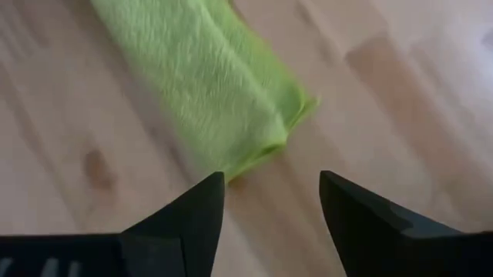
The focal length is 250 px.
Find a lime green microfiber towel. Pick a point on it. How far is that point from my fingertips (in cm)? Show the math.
Where the fingertips would meet: pixel (274, 182), depth ≈ 10.9 cm
Lime green microfiber towel: pixel (236, 101), depth ≈ 18.6 cm
Ahead = object depth − fingertip depth = 18.6 − 10.9 = 7.7 cm
Right of the fingertips ≈ -2.0 cm
Down from the fingertips ≈ -4.7 cm
Distance = √(ahead² + right² + down²) = √(7.7² + (-2.0)² + (-4.7)²) = 9.2 cm
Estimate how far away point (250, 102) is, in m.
0.18
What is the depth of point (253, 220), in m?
0.17
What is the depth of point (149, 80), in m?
0.19
